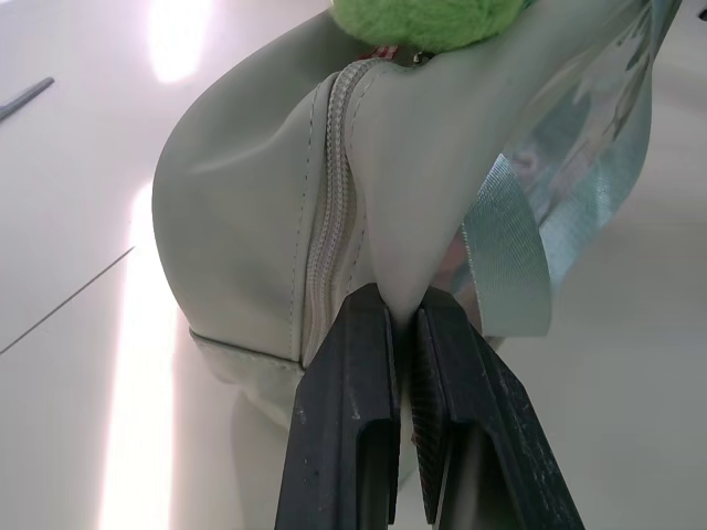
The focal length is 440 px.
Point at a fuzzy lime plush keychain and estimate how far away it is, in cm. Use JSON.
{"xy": [435, 27], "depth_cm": 9.2}
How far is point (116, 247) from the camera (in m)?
0.27
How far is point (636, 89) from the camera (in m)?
0.18
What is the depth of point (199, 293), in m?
0.12
